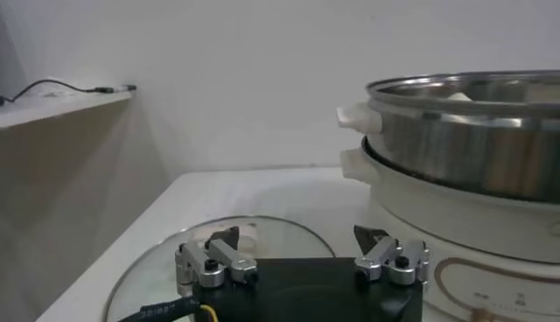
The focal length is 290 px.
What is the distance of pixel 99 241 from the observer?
821mm

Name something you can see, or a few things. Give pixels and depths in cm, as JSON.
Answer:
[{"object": "steamer", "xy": [472, 165], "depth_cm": 23.1}]

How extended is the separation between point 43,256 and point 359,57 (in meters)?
1.034

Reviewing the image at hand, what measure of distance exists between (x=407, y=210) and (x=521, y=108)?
0.428 feet

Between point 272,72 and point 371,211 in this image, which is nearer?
point 371,211

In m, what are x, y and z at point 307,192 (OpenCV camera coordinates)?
(0.056, 0.054, 0.591)

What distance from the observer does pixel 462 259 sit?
0.847 ft

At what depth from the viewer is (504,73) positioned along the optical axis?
1.359 ft

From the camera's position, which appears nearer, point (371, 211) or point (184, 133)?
point (371, 211)

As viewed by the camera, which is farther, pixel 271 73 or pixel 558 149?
pixel 271 73

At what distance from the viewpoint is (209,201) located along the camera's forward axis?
1.907ft

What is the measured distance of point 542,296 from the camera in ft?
0.772

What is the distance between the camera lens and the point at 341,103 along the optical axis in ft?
2.176

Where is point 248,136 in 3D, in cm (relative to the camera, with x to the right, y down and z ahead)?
(-7.6, -7.0, 70.6)

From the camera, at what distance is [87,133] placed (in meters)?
0.715

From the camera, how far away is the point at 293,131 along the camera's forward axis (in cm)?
69.4

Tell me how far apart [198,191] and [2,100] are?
382mm

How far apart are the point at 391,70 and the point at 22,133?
2.947ft
